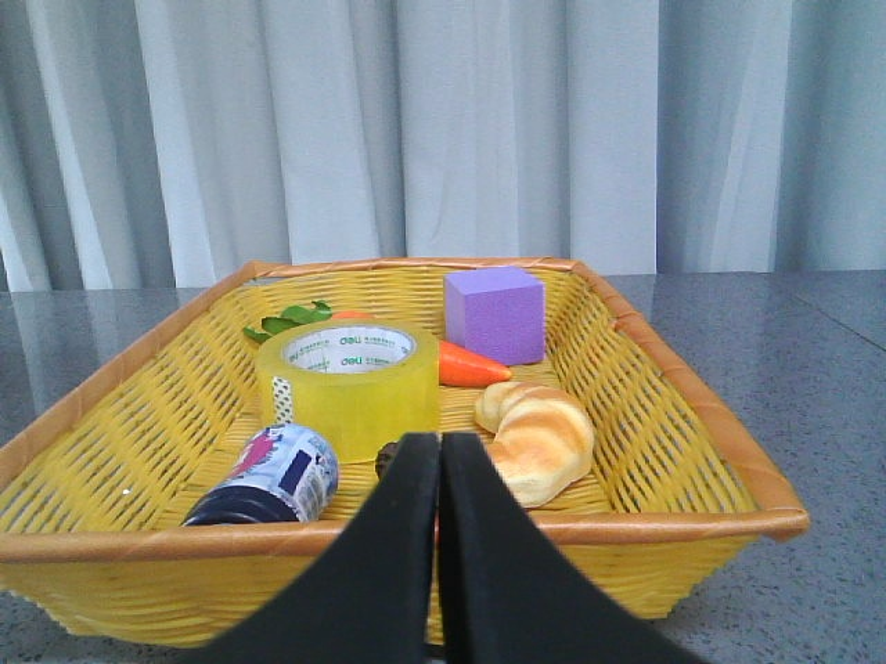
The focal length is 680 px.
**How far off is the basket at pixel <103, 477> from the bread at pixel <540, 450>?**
approx. 195 millimetres

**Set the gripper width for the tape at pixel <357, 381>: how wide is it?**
approx. 102 millimetres

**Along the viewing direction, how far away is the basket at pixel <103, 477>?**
approx. 297 millimetres

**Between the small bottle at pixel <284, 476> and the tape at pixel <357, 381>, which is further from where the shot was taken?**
the tape

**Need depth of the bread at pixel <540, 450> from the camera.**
approx. 322 millimetres

